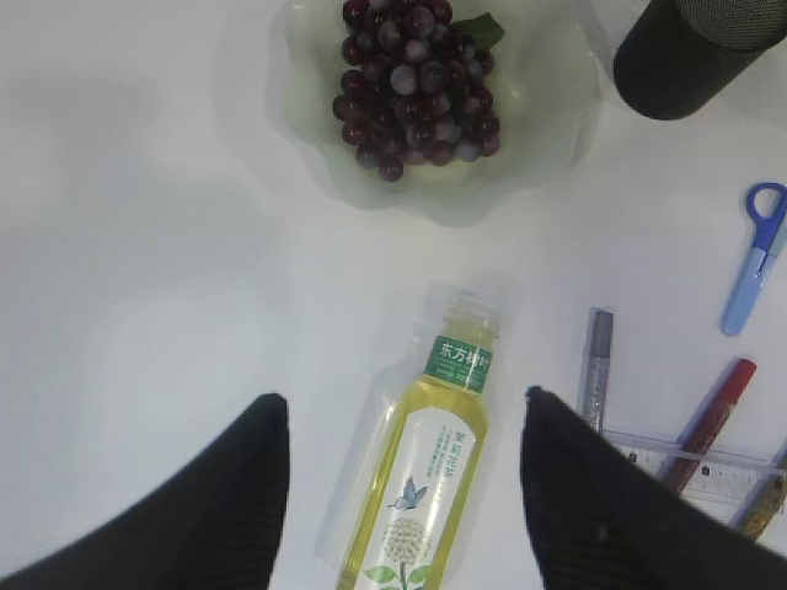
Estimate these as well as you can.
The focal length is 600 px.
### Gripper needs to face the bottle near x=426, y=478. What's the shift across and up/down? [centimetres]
Right by 1.5 cm, down by 17.2 cm

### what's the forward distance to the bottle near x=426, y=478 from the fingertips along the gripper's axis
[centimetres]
19.5 cm

